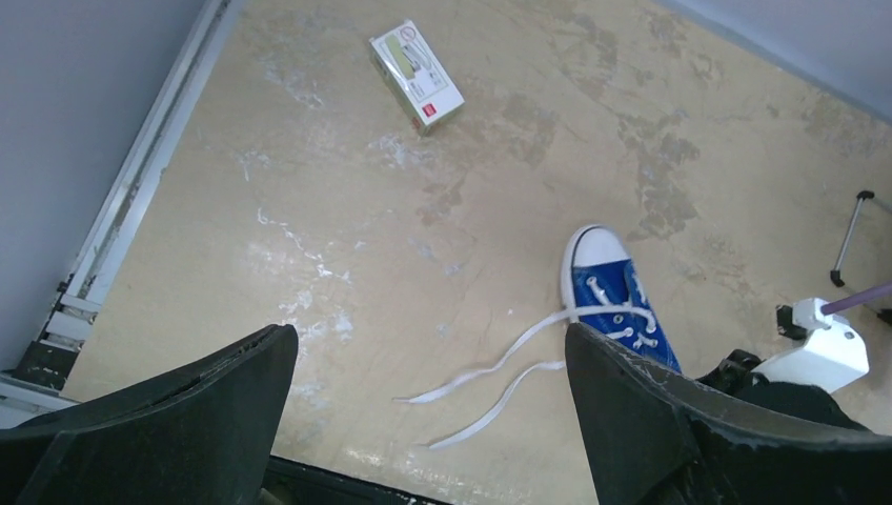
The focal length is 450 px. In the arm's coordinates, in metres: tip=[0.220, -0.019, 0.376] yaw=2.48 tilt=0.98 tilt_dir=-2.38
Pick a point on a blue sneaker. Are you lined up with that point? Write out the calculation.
Blue sneaker: pixel (599, 278)
Where the gripper would land, going straight down: (374, 321)
Offset right in the picture ~ 0.250 m
Offset up in the picture ~ 0.050 m
Picture right, in the arm's axes = (cos(yaw), sin(yaw)) = (cos(2.48), sin(2.48)) = (-0.789, 0.614)
Picture up, in the arm's axes = (-sin(yaw), cos(yaw)) = (-0.614, -0.789)
Move = offset right * picture right + offset up * picture up = 0.250 * (-0.789, 0.614) + 0.050 * (-0.614, -0.789) = (-0.228, 0.114) m
New position = tip + move = (0.220, -0.019) + (-0.228, 0.114) = (-0.008, 0.095) m
Length of the move = sqrt((-0.228)**2 + 0.114**2) = 0.255 m
Lined up (within 0.02 m)? 0.255 >= 0.02, so no
